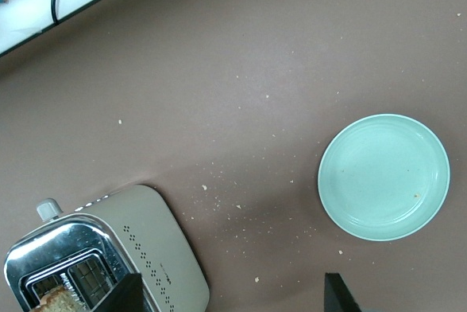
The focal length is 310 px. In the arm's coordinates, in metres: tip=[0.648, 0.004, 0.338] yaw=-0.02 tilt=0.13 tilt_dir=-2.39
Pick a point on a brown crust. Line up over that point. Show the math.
Brown crust: pixel (47, 306)
Where the gripper would land: (267, 163)
Error right in the image ≈ -0.244 m
Error up in the image ≈ -0.131 m
Image right, in the arm's axes = (cos(yaw), sin(yaw)) = (cos(-0.02), sin(-0.02)) = (1.000, -0.020)
Image up, in the arm's axes = (-sin(yaw), cos(yaw)) = (0.020, 1.000)
Move = error right × image right + error up × image up = -0.244 × (1.000, -0.020) + (-0.131) × (0.020, 1.000) = (-0.247, -0.126) m
New position = tip + move = (0.648, 0.004) + (-0.247, -0.126) = (0.401, -0.122) m
Distance to move = √((-0.247)² + (-0.126)²) = 0.277 m
Lined up already (within 0.02 m)? 0.277 ≥ 0.02, so no
